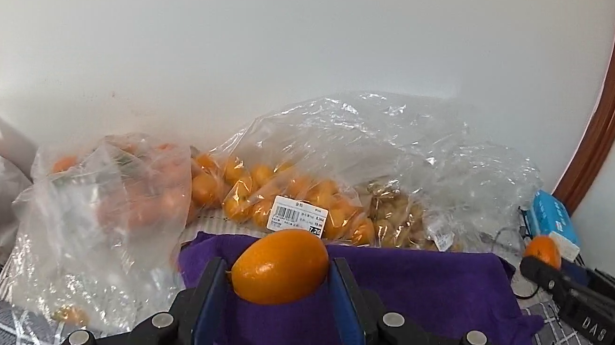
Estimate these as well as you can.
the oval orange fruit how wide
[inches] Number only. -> 1.1
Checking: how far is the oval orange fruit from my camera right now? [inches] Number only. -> 4.1
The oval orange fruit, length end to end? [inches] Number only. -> 1.6
